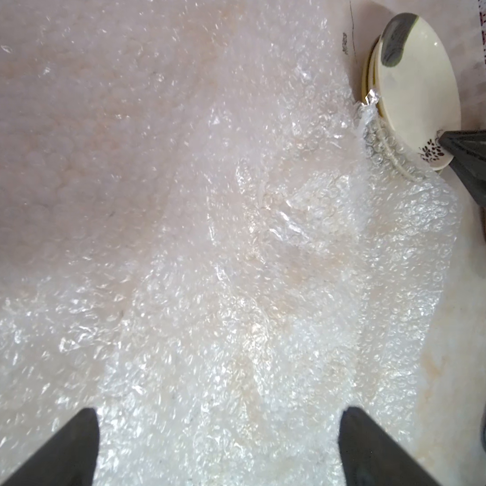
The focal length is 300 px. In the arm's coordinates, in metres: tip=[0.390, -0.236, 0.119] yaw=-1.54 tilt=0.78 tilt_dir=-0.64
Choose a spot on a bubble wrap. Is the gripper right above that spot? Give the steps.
Bubble wrap: pixel (105, 211)
Going straight down, the gripper lands at: (129, 362)
Offset right in the image ≈ -0.018 m
Offset up in the image ≈ 0.083 m
Image right, in the arm's axes = (cos(yaw), sin(yaw)) = (cos(-1.54), sin(-1.54)) = (0.031, -1.000)
Image up, in the arm's axes = (-sin(yaw), cos(yaw)) = (1.000, 0.031)
Move = offset right × image right + offset up × image up = -0.018 × (0.031, -1.000) + 0.083 × (1.000, 0.031) = (0.082, 0.021) m
Target = tip + move = (0.390, -0.236) + (0.082, 0.021) = (0.472, -0.215) m
Distance to move = √(0.082² + 0.021²) = 0.085 m
Lined up (within 0.02 m)? 0.085 ≥ 0.02, so no
